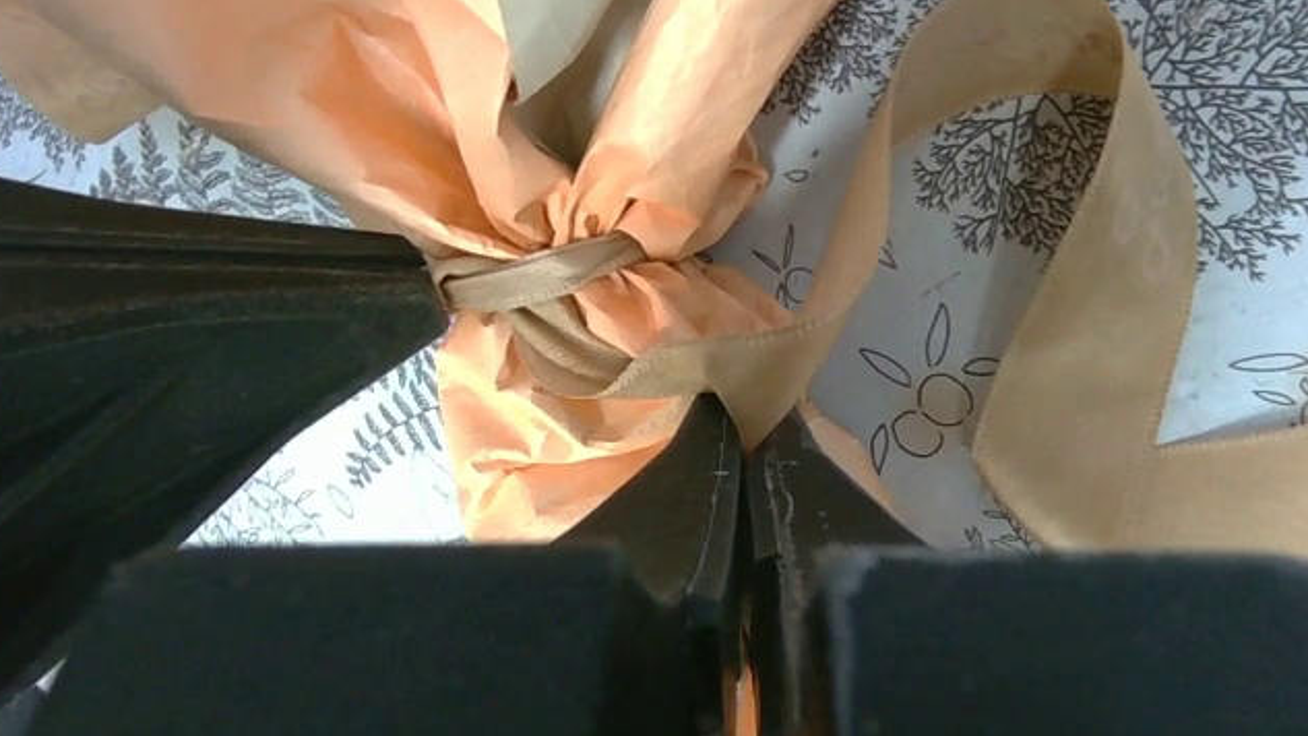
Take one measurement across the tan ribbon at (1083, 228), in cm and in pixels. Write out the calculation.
Real size ≈ 7.2 cm
Edges: (999, 495), (1136, 61)
Size in pixels = √((1136 − 999)² + (495 − 61)²) = 455 px
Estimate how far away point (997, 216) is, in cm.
14.5
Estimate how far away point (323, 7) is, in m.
0.13
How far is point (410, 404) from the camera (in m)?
0.20
